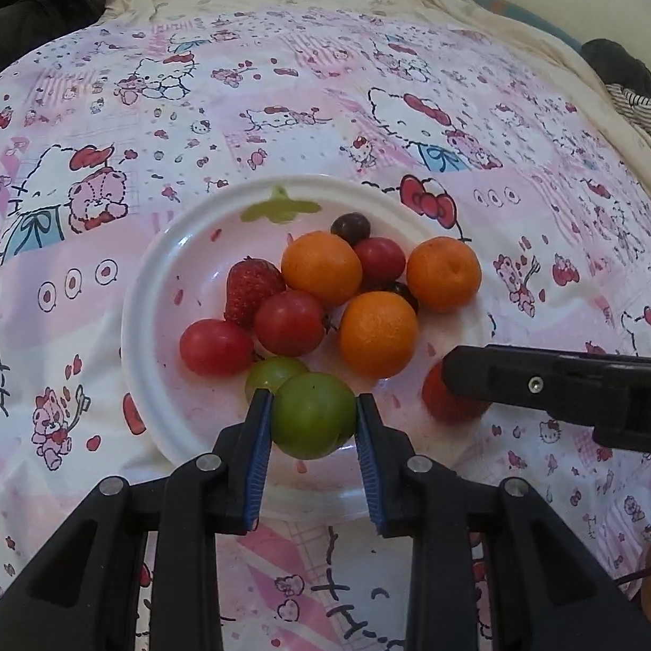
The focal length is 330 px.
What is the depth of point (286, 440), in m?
0.103
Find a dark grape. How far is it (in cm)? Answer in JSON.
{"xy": [350, 227], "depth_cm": 19.6}
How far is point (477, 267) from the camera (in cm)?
16.2
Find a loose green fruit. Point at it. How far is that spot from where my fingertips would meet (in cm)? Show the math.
Where the fingertips would meet: at (311, 404), depth: about 13.1 cm
Loose green fruit: at (276, 374), depth: about 14.3 cm
Forward = object depth - fingertip depth = 14.3 - 13.1 = 1.2 cm
Right of the fingertips: about -1.6 cm
Down from the fingertips: about -1.0 cm
Straight-line distance = sqrt(forward^2 + right^2 + down^2) = sqrt(1.2^2 + (-1.6)^2 + (-1.0)^2) = 2.2 cm
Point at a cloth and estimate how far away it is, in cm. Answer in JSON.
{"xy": [44, 243], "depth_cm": 15.0}
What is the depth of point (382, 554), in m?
0.130
